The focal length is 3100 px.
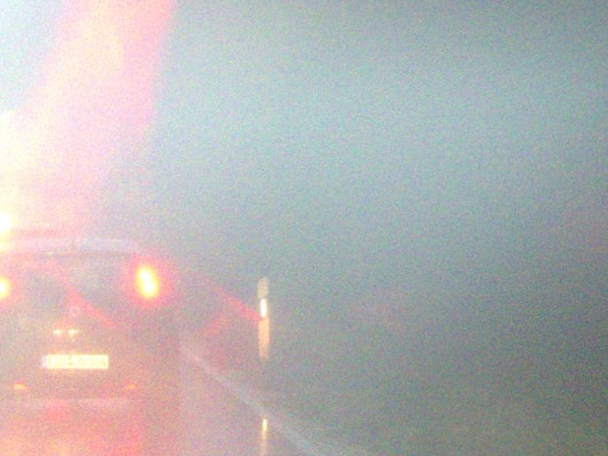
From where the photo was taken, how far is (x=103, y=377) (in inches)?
915

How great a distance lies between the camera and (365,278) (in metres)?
34.8

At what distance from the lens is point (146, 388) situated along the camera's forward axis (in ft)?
76.3

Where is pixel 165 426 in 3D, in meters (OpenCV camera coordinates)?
(-1.04, 1.48, 23.25)

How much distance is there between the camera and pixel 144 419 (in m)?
23.3

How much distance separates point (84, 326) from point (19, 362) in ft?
1.83

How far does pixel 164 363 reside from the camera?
76.5 ft

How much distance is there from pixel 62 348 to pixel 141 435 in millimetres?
881

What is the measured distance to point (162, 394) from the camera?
23281mm

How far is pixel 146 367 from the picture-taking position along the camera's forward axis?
2324 centimetres

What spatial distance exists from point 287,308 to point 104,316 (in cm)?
1151

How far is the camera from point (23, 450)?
23075 millimetres

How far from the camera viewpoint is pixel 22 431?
23.2m

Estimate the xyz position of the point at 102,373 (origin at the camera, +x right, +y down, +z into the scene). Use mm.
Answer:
(-1502, 1083, 23221)

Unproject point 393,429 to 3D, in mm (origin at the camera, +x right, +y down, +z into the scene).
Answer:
(679, 1520, 23660)

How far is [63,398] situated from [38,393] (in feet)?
0.64

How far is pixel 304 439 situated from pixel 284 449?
0.79ft
